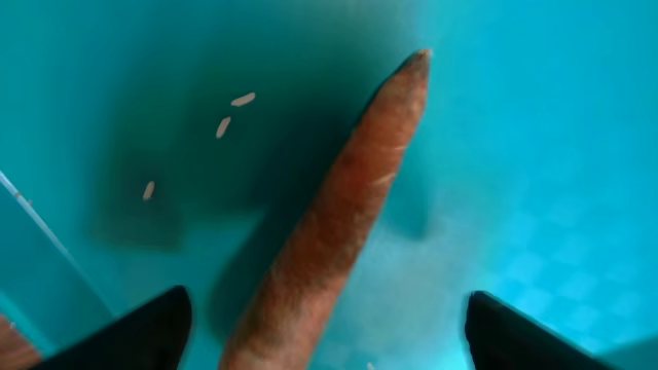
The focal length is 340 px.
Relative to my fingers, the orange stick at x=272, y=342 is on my left.
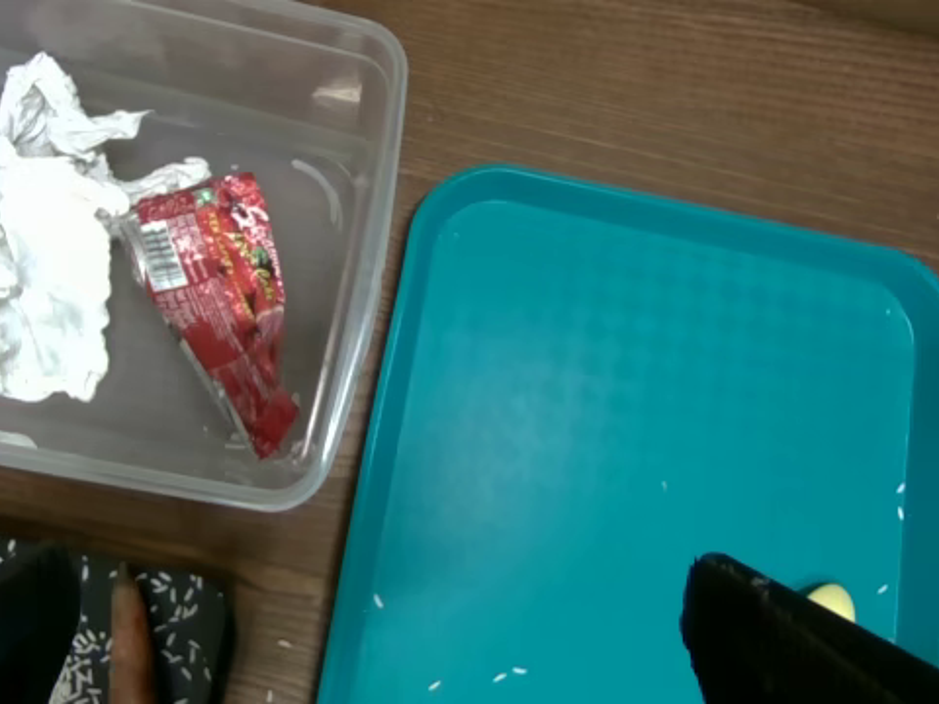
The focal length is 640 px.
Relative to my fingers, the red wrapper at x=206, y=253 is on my left.
